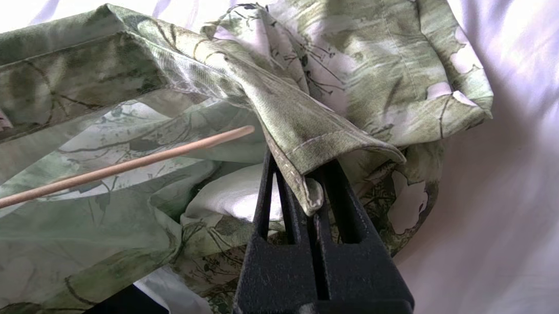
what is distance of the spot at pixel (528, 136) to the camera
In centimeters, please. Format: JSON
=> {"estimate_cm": 23.3}
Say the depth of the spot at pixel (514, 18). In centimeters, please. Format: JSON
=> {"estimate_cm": 22.0}
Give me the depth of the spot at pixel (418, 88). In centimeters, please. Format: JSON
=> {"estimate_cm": 21.0}
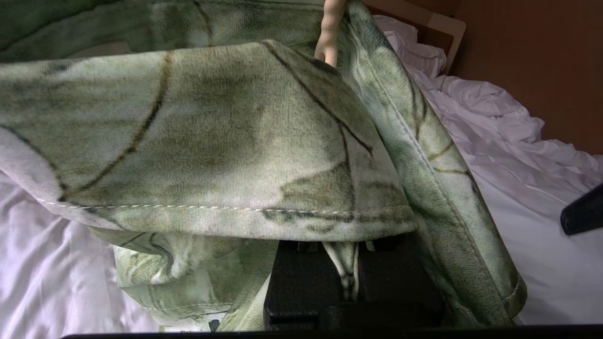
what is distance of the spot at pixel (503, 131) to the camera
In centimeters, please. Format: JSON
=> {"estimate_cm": 126.5}
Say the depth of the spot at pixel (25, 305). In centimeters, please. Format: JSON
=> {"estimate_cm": 37.4}
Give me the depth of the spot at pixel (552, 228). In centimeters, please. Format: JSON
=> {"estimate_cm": 85.4}
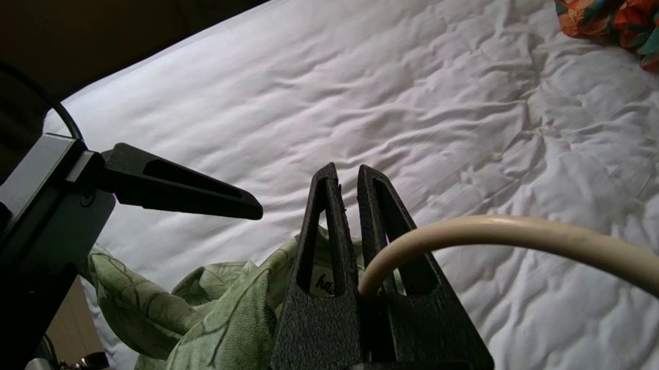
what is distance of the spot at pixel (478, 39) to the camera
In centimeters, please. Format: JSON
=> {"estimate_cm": 72.2}
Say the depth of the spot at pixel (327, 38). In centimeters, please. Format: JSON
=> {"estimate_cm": 72.3}
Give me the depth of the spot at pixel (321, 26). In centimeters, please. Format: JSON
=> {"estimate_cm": 73.6}
